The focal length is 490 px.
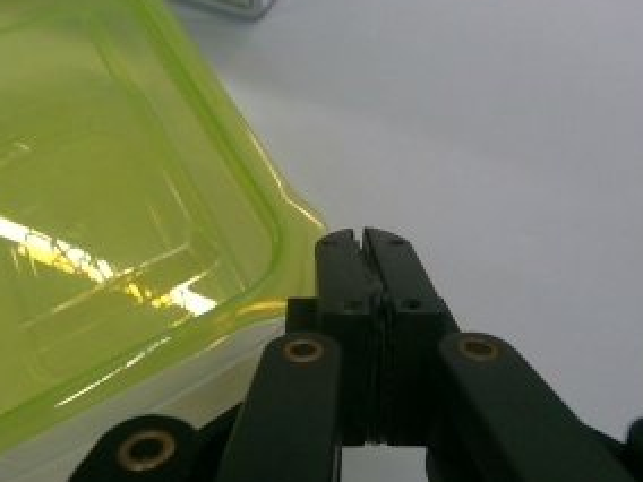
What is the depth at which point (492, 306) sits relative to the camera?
164mm

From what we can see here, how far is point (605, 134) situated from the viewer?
19.9 centimetres

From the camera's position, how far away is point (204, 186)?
18.3 centimetres

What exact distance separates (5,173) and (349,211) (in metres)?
0.132

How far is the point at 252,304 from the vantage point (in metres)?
0.159

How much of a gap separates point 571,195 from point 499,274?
46 mm

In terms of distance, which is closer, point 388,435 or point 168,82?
point 388,435

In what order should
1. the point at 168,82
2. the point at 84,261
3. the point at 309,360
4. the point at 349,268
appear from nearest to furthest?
the point at 309,360 → the point at 349,268 → the point at 84,261 → the point at 168,82

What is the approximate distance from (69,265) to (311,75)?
123 mm

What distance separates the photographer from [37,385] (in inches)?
5.71

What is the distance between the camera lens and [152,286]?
16.6cm

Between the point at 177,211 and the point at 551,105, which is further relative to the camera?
the point at 551,105

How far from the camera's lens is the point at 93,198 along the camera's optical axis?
0.594 feet

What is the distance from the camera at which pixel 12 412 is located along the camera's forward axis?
133 millimetres

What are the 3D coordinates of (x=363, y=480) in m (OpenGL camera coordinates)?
(0.012, -0.070, -0.142)

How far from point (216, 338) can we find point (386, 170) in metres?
0.089

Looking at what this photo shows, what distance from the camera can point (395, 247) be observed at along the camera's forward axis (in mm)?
100

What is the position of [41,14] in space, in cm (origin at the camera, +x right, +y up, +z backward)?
(-12.7, 10.3, -22.1)

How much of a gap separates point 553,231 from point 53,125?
0.196 m

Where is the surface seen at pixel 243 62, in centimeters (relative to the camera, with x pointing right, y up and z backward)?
(-3.4, 7.8, -21.5)

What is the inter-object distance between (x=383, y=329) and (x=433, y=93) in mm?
154

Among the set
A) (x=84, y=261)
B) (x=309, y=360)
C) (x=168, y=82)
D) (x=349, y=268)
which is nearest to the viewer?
(x=309, y=360)

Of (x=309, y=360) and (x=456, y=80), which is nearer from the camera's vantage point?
(x=309, y=360)
